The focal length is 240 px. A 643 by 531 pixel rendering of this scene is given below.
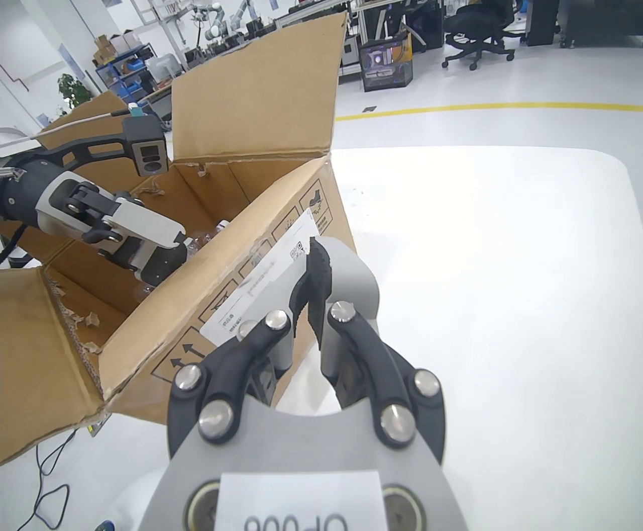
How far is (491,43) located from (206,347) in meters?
3.458

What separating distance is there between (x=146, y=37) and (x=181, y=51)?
802 millimetres

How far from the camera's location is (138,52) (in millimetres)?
4224

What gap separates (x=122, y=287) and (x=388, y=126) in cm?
207.9

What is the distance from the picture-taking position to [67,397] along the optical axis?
11.8cm

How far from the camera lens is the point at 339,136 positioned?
6.694 feet

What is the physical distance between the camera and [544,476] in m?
0.150

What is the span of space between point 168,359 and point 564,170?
512 mm

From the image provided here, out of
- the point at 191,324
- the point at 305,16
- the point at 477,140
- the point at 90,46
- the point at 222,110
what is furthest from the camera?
the point at 90,46

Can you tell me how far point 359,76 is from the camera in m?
2.960

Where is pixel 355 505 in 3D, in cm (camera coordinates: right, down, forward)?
(0.9, 5.0, 4.6)

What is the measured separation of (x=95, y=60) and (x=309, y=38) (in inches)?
252.40

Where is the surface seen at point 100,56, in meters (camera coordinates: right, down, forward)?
(-3.793, -3.646, 3.903)

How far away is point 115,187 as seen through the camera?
0.327 metres

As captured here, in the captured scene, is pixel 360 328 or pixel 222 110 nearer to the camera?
pixel 360 328

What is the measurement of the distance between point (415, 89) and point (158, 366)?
287.0 centimetres

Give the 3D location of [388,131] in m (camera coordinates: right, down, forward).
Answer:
(0.585, -0.985, 1.833)

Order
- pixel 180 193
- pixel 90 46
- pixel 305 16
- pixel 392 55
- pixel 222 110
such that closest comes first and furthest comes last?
pixel 222 110 → pixel 180 193 → pixel 392 55 → pixel 305 16 → pixel 90 46

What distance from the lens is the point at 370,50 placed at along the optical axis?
90.29 inches

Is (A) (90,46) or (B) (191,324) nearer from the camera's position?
(B) (191,324)

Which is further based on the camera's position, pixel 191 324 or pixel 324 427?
pixel 191 324

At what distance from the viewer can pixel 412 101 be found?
2053mm

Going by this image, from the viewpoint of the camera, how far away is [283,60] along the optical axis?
21.8 centimetres
